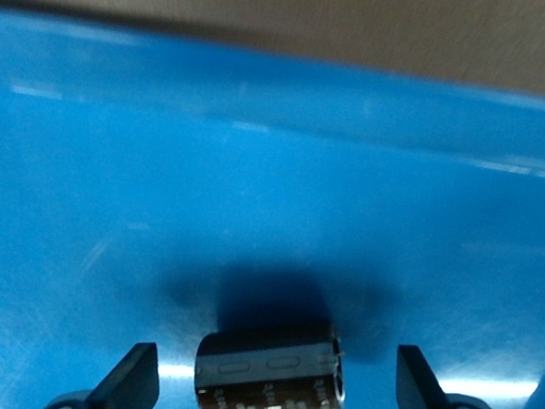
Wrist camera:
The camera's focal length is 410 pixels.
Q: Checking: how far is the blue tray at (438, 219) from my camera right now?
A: 5.0 in
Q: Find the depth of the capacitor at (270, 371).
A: 5.3 in
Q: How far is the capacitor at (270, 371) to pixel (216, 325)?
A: 1.3 in
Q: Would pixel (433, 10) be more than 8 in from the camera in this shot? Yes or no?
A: no
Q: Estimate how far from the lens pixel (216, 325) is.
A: 6.3 in
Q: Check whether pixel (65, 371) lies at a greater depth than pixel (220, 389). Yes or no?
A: yes
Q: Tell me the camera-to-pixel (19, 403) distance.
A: 7.6 in
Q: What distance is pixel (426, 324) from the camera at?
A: 5.8 in
